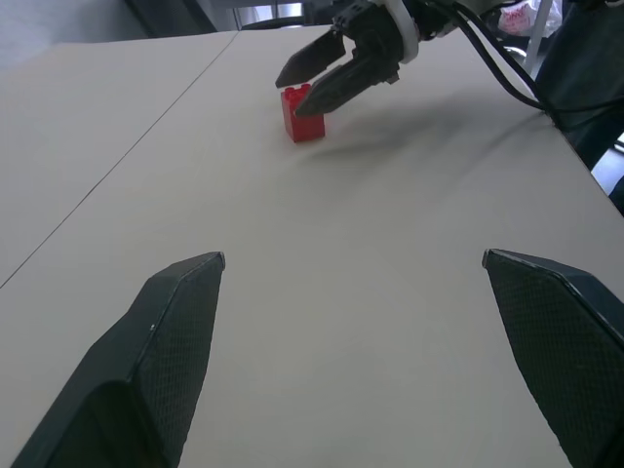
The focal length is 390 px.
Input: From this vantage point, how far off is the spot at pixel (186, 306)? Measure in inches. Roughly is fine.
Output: approximately 3 inches
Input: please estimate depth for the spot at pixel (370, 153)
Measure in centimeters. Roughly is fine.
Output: approximately 32 centimeters
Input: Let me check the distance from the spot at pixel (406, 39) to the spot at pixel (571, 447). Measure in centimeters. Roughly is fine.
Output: approximately 28 centimeters
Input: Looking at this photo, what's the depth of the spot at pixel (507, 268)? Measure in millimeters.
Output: approximately 89 millimeters
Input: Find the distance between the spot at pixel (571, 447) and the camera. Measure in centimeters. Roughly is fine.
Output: approximately 7 centimeters
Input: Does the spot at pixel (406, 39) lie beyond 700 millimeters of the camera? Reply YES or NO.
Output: NO
